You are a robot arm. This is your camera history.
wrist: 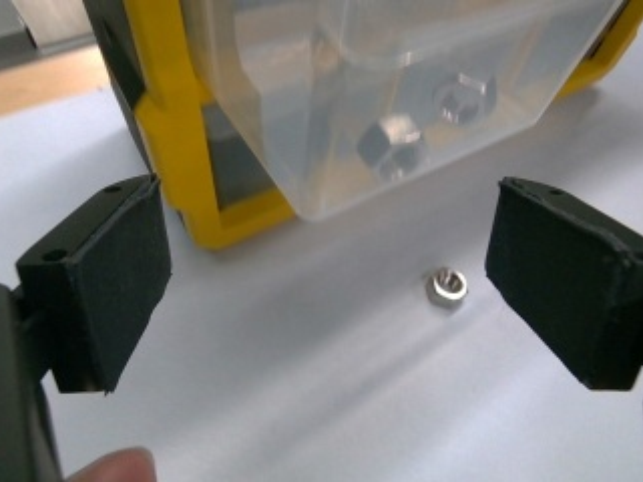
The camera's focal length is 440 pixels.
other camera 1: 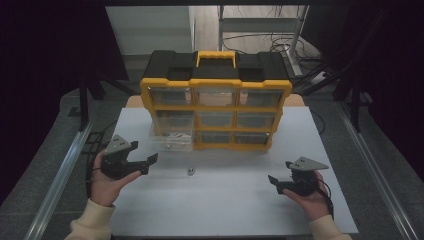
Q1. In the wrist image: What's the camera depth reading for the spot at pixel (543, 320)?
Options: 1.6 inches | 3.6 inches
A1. 3.6 inches

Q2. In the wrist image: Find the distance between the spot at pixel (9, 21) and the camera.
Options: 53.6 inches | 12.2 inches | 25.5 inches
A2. 53.6 inches

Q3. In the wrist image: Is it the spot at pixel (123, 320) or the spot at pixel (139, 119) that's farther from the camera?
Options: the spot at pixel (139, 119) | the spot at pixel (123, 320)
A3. the spot at pixel (139, 119)

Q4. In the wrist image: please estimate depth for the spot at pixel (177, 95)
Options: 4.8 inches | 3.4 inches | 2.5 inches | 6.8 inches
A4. 6.8 inches

